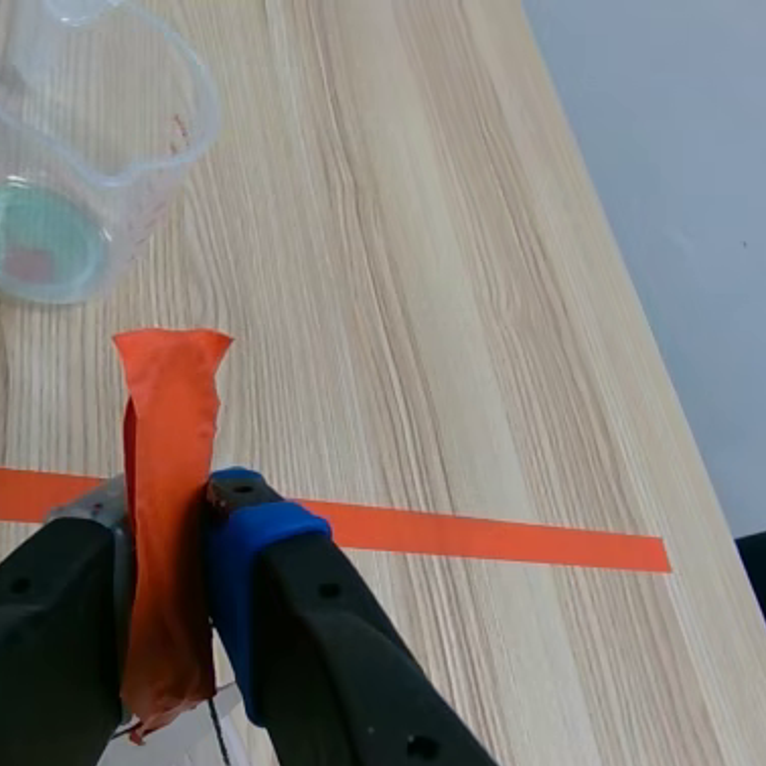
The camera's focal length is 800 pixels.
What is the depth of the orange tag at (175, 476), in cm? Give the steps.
Real size ≈ 5.7 cm
Edge pixels: (172, 330), (180, 711)
Size in pixels = √((180 - 172)² + (711 - 330)²) = 381 px
Distance from the camera = focal length × real size / size in pixels = 800 × 5.7 / 381 = 12.0 cm
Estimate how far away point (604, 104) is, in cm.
79.0
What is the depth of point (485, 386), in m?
0.413
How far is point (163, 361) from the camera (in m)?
0.111
